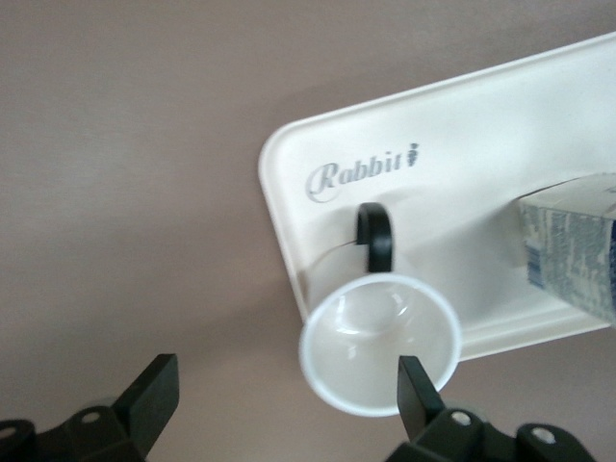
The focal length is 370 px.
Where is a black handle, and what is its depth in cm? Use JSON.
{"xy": [372, 218], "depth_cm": 22.2}
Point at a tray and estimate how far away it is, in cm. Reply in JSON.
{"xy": [448, 151], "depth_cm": 27.4}
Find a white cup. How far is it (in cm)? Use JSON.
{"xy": [375, 315], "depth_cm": 30.8}
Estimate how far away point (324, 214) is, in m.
0.287
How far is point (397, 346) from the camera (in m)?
0.287
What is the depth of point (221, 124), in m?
0.272
